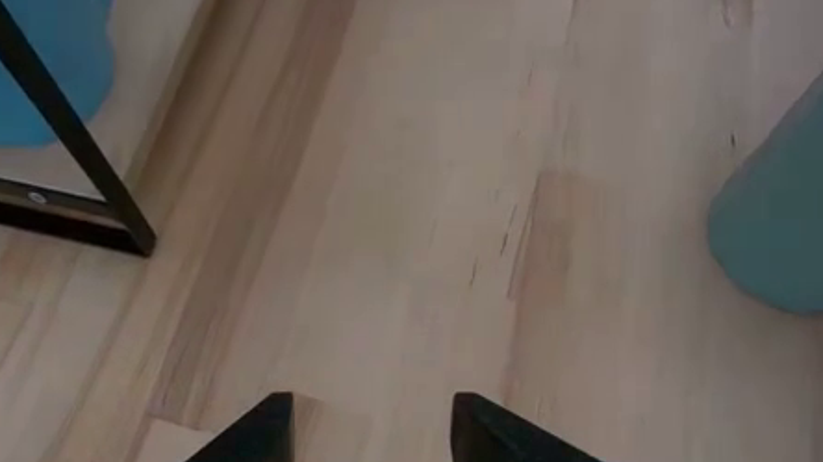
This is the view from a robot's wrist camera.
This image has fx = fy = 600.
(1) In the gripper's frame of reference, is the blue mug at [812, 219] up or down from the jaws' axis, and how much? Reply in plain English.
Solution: Around 0.017m up, I think.
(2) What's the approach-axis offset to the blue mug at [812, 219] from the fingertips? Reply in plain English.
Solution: About 0.117m, forward only.
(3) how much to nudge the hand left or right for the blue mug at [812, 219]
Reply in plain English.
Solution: It's 0.163m to the right.
